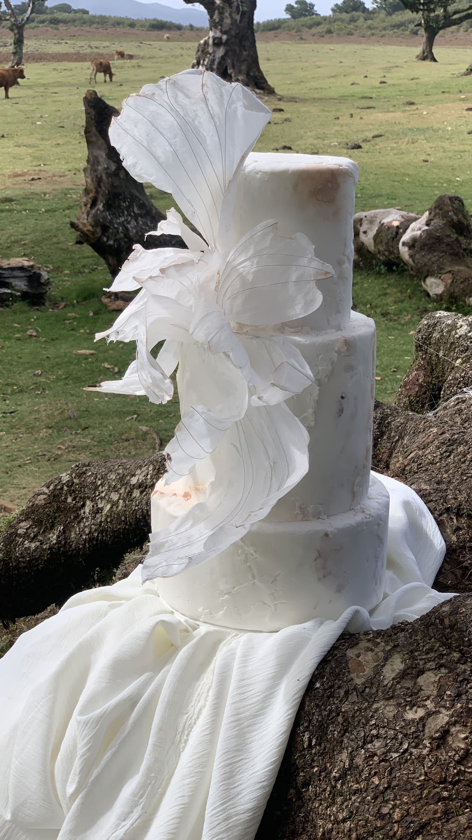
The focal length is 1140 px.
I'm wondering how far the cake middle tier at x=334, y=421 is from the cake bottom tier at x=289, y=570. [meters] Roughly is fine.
approx. 0.15 metres
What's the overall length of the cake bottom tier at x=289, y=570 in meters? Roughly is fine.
approx. 0.21 metres
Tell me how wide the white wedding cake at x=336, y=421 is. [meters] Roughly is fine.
approx. 0.19 metres
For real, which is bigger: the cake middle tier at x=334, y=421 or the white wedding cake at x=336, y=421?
the white wedding cake
